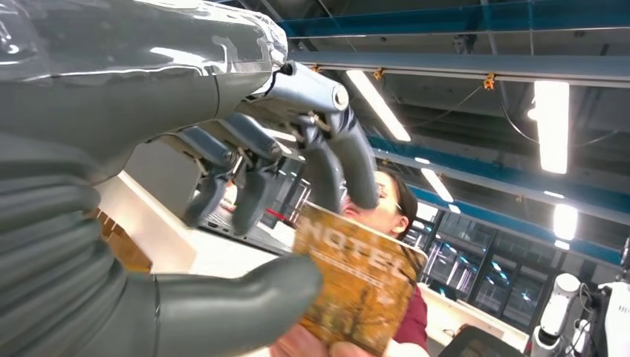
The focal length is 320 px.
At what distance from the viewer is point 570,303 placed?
148.1cm

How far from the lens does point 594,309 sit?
1.44 metres

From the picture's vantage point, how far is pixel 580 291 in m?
1.47

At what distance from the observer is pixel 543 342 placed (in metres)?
1.45

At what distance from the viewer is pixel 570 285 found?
1.49 m

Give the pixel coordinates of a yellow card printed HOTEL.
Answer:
(361, 294)
